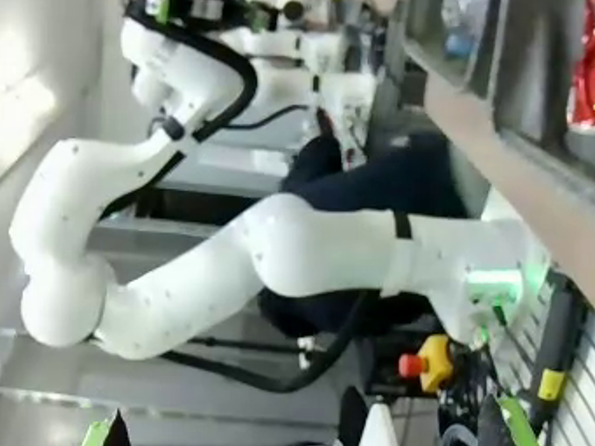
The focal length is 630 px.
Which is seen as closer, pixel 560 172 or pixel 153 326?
pixel 560 172

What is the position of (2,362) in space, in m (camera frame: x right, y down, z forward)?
(-1.825, 0.856, 3.626)

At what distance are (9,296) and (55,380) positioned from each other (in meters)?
0.67

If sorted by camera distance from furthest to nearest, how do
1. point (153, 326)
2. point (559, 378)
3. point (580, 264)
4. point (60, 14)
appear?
point (60, 14)
point (153, 326)
point (559, 378)
point (580, 264)

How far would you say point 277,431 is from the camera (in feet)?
12.54

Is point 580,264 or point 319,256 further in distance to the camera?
point 319,256

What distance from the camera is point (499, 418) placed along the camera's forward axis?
130 millimetres

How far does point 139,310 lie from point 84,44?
15.991 feet

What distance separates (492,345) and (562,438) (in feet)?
0.65

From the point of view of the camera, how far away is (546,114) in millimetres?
522

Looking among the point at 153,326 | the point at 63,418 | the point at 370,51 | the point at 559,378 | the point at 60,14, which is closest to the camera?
the point at 559,378

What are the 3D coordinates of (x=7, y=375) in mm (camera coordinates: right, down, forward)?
(-1774, 923, 3587)

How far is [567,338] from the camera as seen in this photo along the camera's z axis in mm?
735

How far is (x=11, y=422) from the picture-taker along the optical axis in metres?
3.39

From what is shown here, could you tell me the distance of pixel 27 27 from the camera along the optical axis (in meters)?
3.86

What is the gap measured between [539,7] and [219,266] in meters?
0.52

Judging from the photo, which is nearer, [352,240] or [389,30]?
[352,240]

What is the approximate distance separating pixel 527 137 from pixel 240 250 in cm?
43.6

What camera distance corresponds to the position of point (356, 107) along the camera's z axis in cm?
194.8

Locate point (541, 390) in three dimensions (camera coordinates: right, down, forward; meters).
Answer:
(0.308, 0.207, 0.748)

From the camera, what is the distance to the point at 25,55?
3.88 metres

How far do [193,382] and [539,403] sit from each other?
339.0 centimetres

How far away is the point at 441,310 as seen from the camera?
0.93 metres
